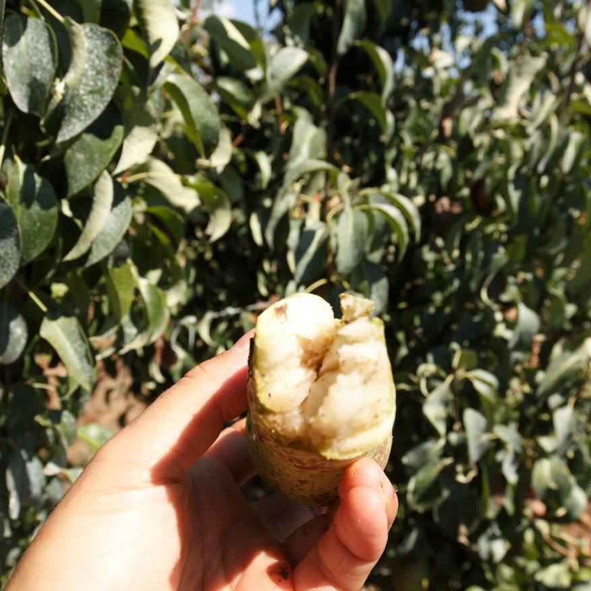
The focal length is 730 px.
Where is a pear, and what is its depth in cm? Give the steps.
Pixel: (319, 393)
Endpoints: (307, 504), (328, 303)
Apparent size = √((328 − 307)² + (504 − 303)²) = 202 px
Actual size ≈ 8.6 cm
Depth = focal length × actual size / apparent size = 730 × 8.6 / 202 = 31.1 cm
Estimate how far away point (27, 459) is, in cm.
45.0
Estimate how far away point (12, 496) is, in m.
0.447
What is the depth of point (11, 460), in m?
0.448
